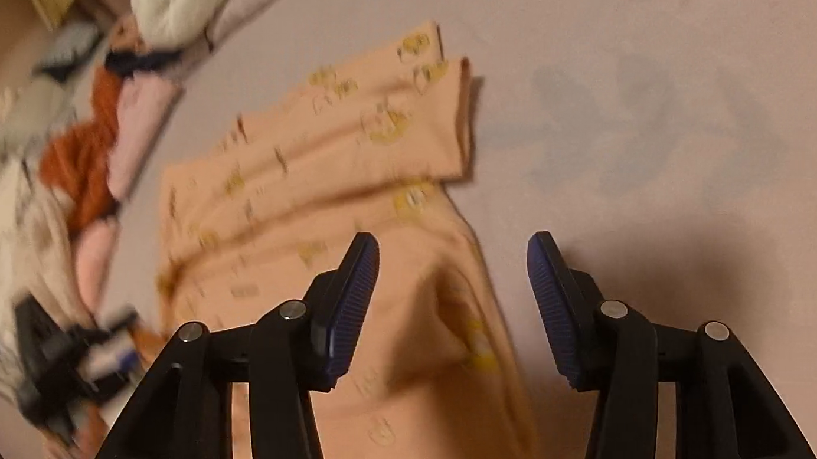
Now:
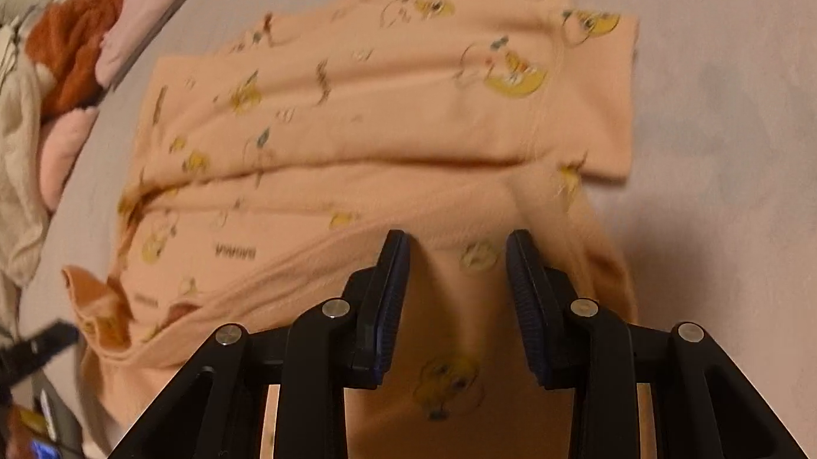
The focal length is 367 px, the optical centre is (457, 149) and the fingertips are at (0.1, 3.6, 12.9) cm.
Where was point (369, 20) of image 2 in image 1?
[307, 109]
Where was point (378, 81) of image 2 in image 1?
[315, 152]
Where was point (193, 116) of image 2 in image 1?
[200, 206]
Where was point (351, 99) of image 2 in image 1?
[301, 169]
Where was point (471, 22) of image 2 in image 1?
[368, 92]
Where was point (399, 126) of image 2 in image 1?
[324, 179]
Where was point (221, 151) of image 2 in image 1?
[223, 225]
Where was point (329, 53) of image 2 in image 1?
[282, 139]
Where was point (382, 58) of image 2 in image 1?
[314, 134]
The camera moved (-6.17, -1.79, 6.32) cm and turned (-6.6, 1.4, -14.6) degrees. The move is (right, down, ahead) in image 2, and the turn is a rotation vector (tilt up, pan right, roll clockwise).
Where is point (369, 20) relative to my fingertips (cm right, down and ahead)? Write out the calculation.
In image 1: (307, 109)
Lens distortion: too large to triangulate
Depth by eye ~ 21.8 cm
Right of the camera ~ -5.5 cm
Down from the camera ~ -8.2 cm
Offset = (right, down, depth) - fingertips = (-5.5, -8.2, 21.8) - (0.1, 3.6, 12.9) = (-5.6, -11.8, 8.9) cm
Between the fingers? no
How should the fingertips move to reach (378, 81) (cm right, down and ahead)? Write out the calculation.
In image 1: (315, 152)
Lens distortion: too large to triangulate
Depth by eye ~ 17.9 cm
Right of the camera = (x - centre x) * depth / focal length = (378 - 457) * 17.9 / 367 = -3.9 cm
Down from the camera = (y - centre y) * depth / focal length = (81 - 149) * 17.9 / 367 = -3.3 cm
Offset = (right, down, depth) - fingertips = (-3.9, -3.3, 17.9) - (0.1, 3.6, 12.9) = (-4.0, -6.9, 5.0) cm
Between the fingers? no
